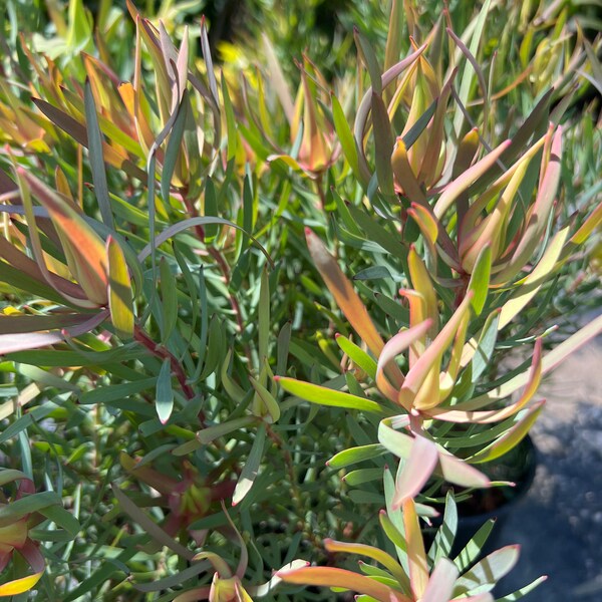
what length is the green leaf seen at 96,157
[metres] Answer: 0.08 m
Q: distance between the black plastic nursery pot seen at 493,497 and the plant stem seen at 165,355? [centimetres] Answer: 52 cm
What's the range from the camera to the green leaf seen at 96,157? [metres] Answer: 0.48 m
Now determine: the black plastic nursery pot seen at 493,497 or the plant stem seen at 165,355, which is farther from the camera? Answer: the black plastic nursery pot
